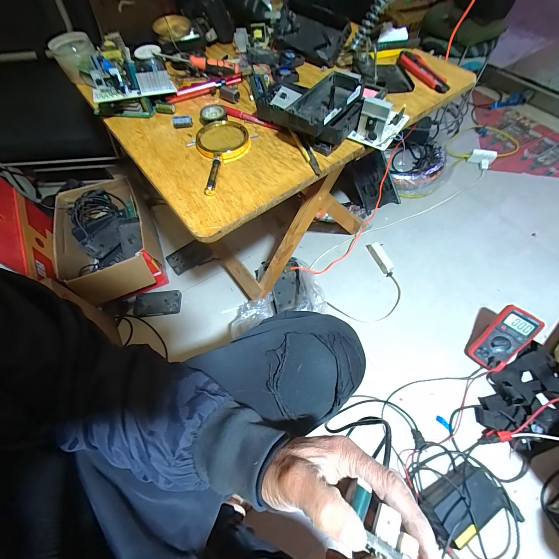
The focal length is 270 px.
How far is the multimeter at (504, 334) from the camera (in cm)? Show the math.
Endpoints: (528, 312), (479, 366)
Real size ≈ 20.7 cm
Size in the image = sqrt((528 - 479)^2 + (366 - 312)^2) = 73 px
Depth = focal length * real size / size in the image = 270 * 20.7 / 73 = 76.6 cm
